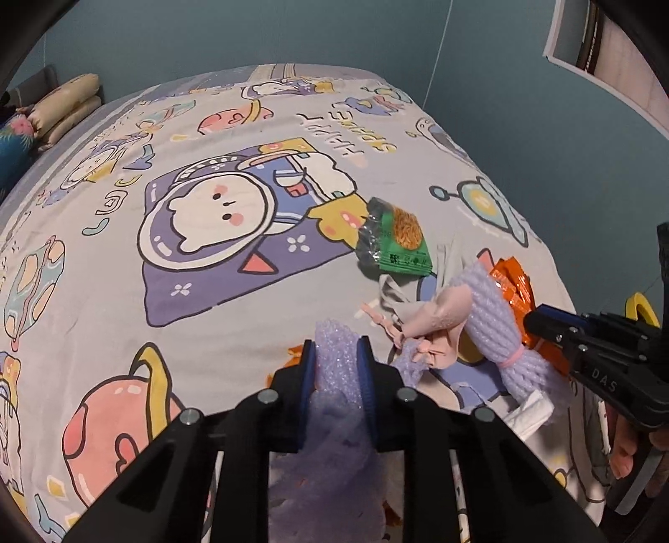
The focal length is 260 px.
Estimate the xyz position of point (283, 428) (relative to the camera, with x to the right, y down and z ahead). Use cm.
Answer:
(-1.5, 4.3, 6.6)

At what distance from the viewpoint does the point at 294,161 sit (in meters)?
0.317

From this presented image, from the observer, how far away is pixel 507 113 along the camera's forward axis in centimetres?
62.5

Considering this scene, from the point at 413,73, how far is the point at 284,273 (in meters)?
1.542

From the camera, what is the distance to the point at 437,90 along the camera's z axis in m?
1.056

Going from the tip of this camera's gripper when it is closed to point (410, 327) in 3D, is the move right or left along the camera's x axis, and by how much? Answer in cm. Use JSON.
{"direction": "right", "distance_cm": 4.6}

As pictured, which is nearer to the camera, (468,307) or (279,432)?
(279,432)

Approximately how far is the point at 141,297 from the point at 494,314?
285 mm

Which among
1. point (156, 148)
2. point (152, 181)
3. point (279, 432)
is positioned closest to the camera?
point (279, 432)

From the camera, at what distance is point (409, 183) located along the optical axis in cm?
31.3

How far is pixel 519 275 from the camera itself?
7.47 inches

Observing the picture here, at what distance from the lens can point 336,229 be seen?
0.250 m

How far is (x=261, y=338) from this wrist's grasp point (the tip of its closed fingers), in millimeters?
73

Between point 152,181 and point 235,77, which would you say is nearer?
point 152,181

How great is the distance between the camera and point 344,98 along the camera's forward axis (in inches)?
20.22

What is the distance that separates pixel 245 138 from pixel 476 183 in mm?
386

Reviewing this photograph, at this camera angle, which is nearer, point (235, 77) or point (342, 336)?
point (342, 336)

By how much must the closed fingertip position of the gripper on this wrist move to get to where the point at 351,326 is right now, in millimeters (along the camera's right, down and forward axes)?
(14, -2, 63)

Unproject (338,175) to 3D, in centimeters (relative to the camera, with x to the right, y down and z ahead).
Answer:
(0.5, -13.7, 30.4)

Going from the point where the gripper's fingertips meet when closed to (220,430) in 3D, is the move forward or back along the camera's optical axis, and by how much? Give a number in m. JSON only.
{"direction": "back", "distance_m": 0.065}

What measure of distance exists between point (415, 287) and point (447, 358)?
0.274 feet

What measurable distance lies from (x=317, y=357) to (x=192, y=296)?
0.437 ft

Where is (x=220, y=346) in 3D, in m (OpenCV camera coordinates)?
(-0.083, 0.046, 0.172)

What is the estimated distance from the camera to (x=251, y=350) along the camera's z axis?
0.173 metres

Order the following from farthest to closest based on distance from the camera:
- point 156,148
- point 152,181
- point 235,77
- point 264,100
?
1. point 235,77
2. point 264,100
3. point 156,148
4. point 152,181

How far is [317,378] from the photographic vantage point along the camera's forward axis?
4.56 inches

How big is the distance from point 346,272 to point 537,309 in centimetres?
17.1
